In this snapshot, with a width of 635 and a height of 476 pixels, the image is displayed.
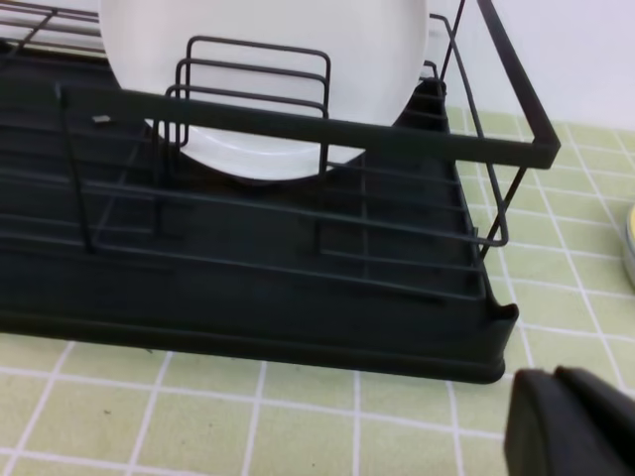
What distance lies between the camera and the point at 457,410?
0.311 metres

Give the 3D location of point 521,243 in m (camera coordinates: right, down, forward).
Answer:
(0.152, -0.009, 0.429)

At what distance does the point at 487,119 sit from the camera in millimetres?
566

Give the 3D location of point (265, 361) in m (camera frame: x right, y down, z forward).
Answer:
(-0.022, 0.055, 0.315)

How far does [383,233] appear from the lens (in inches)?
15.88

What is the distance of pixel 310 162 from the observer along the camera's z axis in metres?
0.421

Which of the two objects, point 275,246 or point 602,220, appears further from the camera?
point 602,220

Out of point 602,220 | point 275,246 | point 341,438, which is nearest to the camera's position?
point 341,438

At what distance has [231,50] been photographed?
0.395 m

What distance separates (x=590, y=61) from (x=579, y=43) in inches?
0.90

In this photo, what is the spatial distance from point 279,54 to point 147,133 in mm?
120

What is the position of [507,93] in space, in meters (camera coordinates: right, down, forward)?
(0.192, -0.155, 0.580)

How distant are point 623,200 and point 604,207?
26 millimetres

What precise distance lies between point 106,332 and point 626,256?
1.137 ft

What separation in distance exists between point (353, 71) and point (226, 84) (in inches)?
3.36

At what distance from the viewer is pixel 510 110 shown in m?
0.585

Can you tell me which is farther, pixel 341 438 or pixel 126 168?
pixel 126 168

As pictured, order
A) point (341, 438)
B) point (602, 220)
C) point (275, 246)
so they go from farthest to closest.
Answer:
1. point (602, 220)
2. point (275, 246)
3. point (341, 438)

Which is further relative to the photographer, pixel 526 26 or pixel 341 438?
pixel 526 26

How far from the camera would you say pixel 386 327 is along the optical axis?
1.107 ft

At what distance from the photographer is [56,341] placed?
30.4cm

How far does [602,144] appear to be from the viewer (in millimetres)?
566

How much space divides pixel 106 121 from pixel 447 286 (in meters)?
0.277
